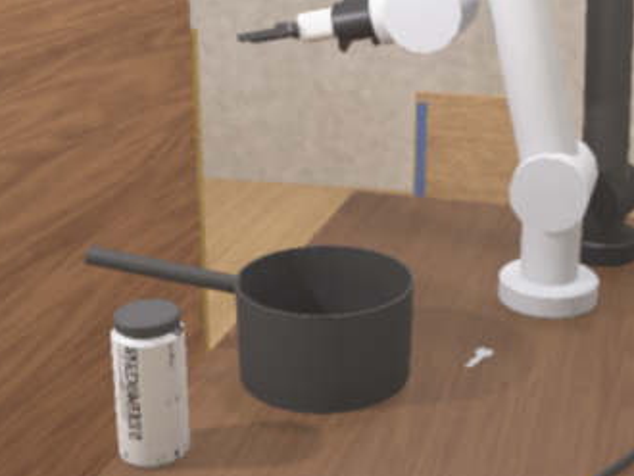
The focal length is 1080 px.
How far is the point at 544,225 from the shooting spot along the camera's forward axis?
1.341m

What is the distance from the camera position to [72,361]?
5.285 ft

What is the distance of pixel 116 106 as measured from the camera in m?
1.643

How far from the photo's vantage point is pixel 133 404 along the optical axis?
105.8 centimetres

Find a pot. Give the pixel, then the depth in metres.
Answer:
(308,346), 1.142 metres

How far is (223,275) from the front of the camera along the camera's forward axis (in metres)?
1.228

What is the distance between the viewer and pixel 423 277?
150.6cm

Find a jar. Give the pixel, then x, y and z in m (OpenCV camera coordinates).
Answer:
(150, 382), at (-0.154, 0.135, 1.048)

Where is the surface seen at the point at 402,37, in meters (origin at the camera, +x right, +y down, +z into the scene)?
(0.105, -0.248, 1.316)

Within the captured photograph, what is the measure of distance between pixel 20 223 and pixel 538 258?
67.0 centimetres

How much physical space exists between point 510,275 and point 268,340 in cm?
40.5

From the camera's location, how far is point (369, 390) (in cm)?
117.5

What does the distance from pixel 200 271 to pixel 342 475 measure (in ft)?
0.968

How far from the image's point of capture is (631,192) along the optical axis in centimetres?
151.6

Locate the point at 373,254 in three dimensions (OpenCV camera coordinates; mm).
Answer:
(68, 19, 1293)

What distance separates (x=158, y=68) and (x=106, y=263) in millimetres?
610
